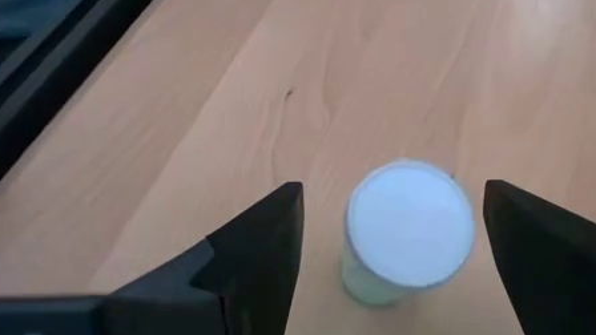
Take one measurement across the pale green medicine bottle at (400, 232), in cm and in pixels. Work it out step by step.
True size: about 2.6 cm
Edges: (345, 232), (474, 232)
Size in the image = 474 - 345 = 129 px
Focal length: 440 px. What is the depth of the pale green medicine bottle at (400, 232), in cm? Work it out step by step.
Distance from the camera = focal length * true size / size in the image = 440 * 2.6 / 129 = 8.9 cm
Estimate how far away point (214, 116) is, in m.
0.165
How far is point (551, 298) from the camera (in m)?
0.081
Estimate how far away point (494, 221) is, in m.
0.108
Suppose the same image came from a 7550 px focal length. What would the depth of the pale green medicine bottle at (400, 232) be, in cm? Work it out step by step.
Distance from the camera = focal length * true size / size in the image = 7550 * 2.6 / 129 = 152.2 cm
